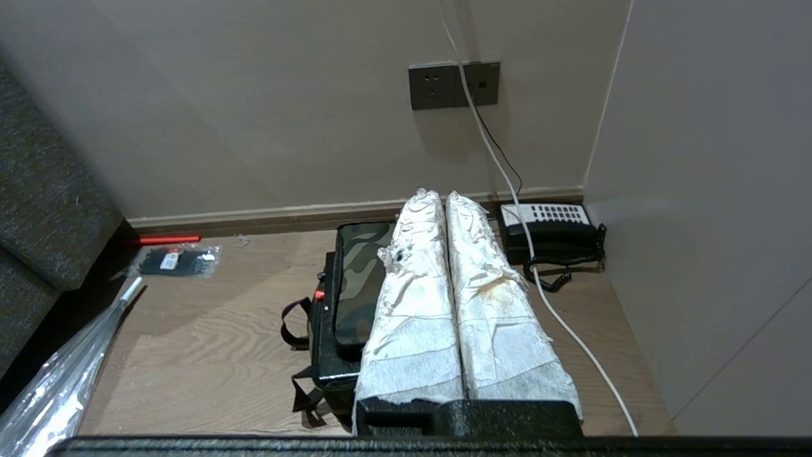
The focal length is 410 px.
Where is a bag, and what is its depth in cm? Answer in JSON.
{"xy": [339, 310], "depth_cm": 68.1}
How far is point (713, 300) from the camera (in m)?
0.561
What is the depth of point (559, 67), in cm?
79.2
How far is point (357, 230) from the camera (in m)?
0.838
